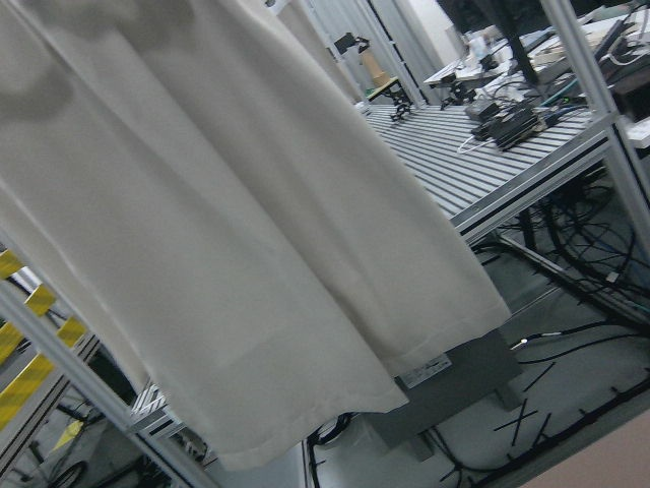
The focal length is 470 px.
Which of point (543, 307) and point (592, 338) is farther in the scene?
point (543, 307)

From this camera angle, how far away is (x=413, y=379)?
1.289 metres

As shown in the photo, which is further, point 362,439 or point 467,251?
point 362,439

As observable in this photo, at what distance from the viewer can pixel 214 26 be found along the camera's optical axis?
2.537 ft

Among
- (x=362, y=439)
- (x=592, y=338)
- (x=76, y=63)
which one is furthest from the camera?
(x=362, y=439)

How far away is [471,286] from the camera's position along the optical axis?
3.032 ft

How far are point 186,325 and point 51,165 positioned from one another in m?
0.380

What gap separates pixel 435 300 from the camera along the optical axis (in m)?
0.938

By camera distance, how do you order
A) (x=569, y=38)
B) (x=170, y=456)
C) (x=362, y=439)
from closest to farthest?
(x=569, y=38), (x=170, y=456), (x=362, y=439)

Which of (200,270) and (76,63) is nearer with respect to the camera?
(76,63)

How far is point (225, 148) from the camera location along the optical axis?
838 mm

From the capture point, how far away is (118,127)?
81.2cm

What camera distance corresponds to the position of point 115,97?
2.413 ft

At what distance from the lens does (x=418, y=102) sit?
2.026 m

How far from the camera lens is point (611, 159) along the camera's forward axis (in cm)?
92.2

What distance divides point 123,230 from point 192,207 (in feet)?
0.459

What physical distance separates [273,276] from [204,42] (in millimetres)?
421

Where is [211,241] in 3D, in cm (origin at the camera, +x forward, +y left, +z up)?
(88.9, 21.4, 0.8)

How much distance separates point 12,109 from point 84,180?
6.28 inches

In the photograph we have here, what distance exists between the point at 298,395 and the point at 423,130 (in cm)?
105.7

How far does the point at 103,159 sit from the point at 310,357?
1.800ft

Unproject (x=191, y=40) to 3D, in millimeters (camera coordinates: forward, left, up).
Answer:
(787, 223, 344)

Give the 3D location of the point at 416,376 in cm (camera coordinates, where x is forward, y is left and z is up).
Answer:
(128.6, -25.0, -35.7)
